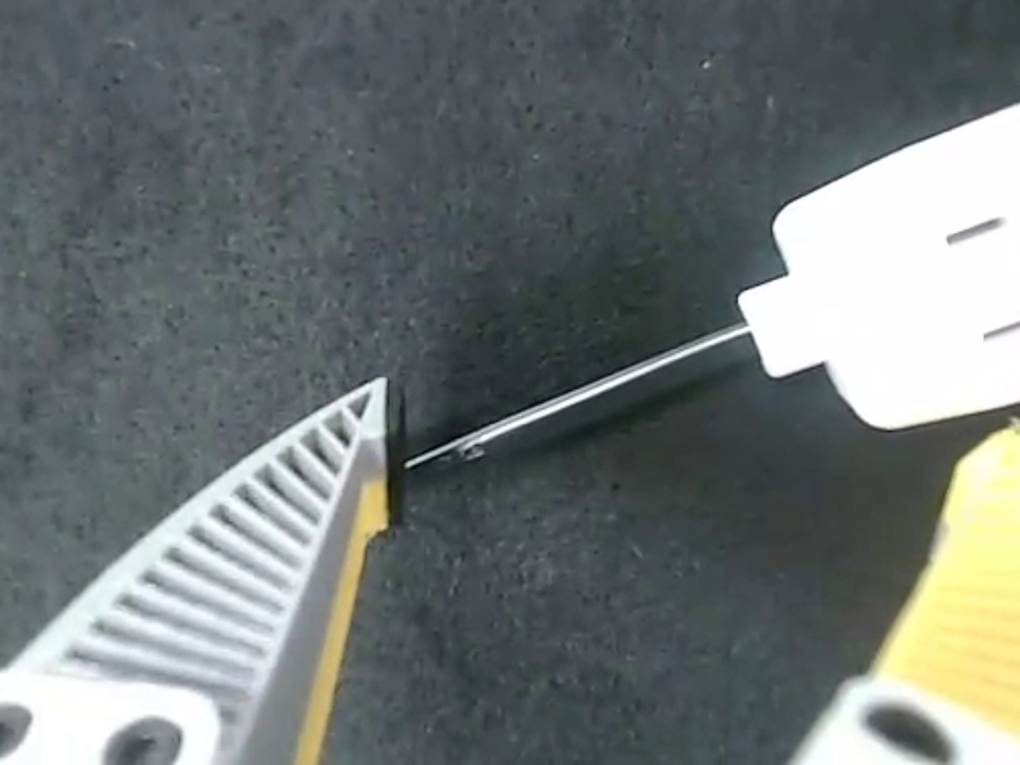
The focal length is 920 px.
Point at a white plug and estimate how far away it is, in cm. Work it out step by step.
Position in the image: (948, 283)
Edge pixels: (911, 147), (1010, 402)
Size in the image = sqrt((1010 - 911)^2 + (402 - 147)^2) = 274 px
Actual size: about 3.1 cm
Distance from the camera = focal length * actual size / size in the image = 920 * 3.1 / 274 = 10.4 cm
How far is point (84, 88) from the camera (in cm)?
13.2
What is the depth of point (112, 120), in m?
0.133
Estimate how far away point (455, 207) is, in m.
0.128
